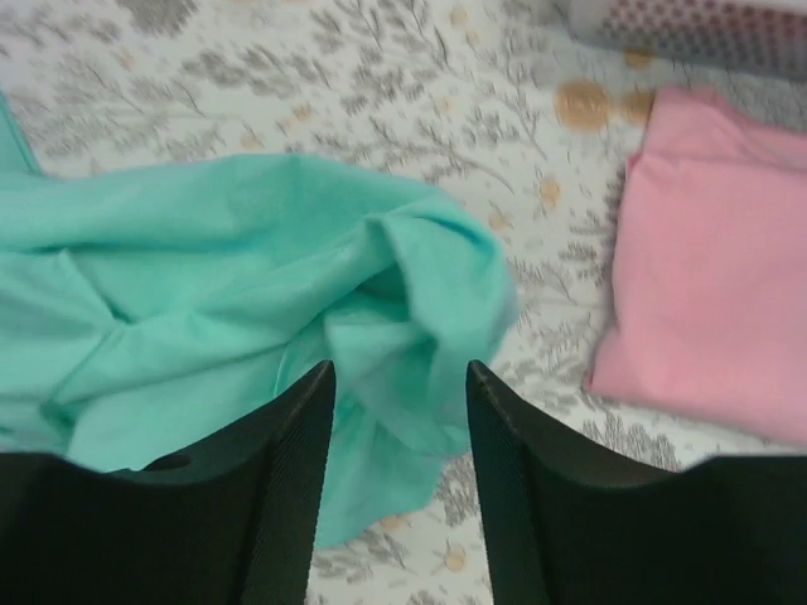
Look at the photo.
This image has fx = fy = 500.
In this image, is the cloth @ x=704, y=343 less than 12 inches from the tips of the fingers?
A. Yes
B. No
A
